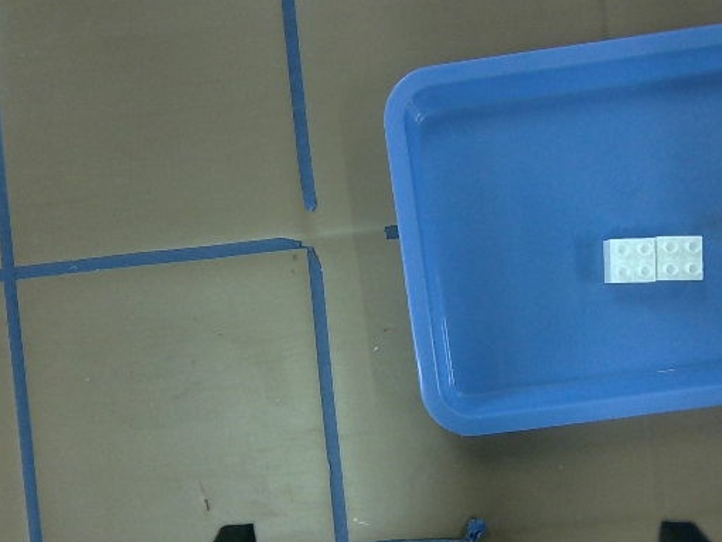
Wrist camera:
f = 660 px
Input: how wide the block at (627, 256) is?
A. 3.5 cm
B. 0.8 cm
C. 1.7 cm
Output: A. 3.5 cm
Input: I want to know how far the block at (627, 256) is from the camera.
A. 114.8 cm
B. 178.5 cm
C. 73.8 cm
D. 47.5 cm
Output: D. 47.5 cm
